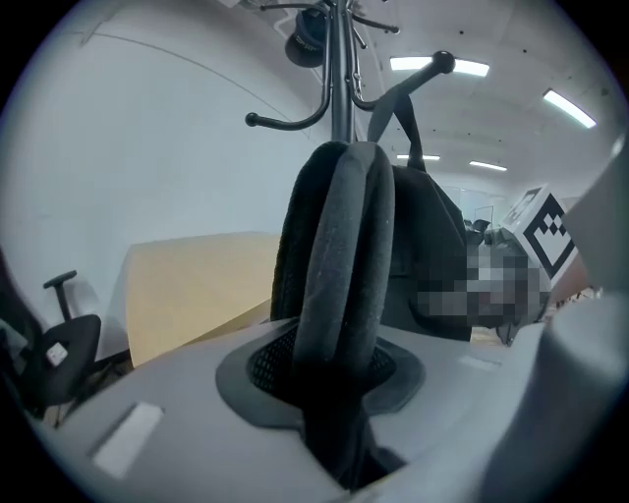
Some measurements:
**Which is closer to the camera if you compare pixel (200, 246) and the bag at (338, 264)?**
bag at (338, 264)

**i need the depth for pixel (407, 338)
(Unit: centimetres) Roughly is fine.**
7

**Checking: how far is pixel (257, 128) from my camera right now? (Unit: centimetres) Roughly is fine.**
110

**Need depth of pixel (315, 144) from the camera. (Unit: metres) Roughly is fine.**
2.01

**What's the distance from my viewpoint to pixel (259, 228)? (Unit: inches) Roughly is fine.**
55

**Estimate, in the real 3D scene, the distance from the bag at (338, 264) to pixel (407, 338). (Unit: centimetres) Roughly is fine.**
6

